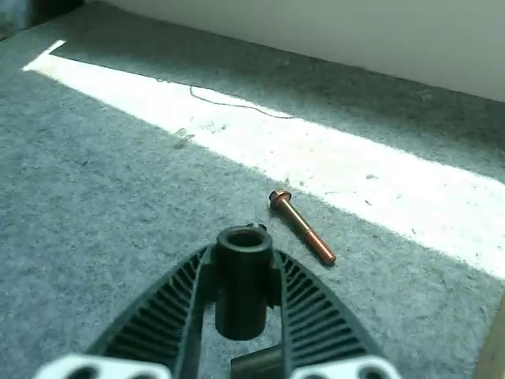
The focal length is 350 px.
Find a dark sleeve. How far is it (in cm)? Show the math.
Pixel: (243, 287)
Endpoints: (246, 226), (246, 339)
Apparent span = 339 - 226 = 113 px
True span ≈ 3.9 cm
Distance from the camera = focal length * true span / apparent span = 350 * 3.9 / 113 = 12.1 cm
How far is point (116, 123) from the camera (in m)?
0.399
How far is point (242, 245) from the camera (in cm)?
12.4
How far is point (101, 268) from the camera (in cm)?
27.2
